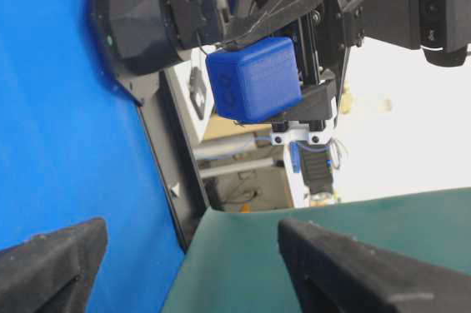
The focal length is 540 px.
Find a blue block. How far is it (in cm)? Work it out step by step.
Position in the image: (253, 79)
Edge pixels: (212, 91), (297, 72)
Apparent size = sqrt((297 - 212)^2 + (91 - 72)^2) = 87 px
Real size ≈ 5.1 cm
Distance = focal length * real size / apparent size = 540 * 5.1 / 87 = 31.7 cm
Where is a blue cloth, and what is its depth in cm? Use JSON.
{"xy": [43, 151], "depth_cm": 55.1}
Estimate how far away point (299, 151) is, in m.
2.58
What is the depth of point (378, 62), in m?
3.00
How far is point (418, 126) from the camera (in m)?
3.07
